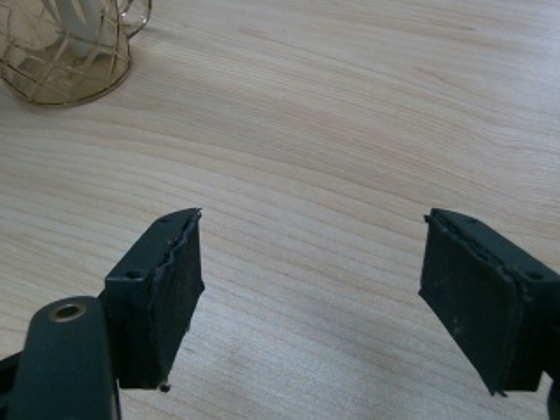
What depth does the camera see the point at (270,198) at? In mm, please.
167 millimeters
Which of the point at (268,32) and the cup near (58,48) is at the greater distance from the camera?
The point at (268,32)
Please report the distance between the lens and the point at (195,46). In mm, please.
239 millimeters
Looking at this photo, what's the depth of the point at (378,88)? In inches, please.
8 inches
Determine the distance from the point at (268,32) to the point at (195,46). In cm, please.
5 centimeters
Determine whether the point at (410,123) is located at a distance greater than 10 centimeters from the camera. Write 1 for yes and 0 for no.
1
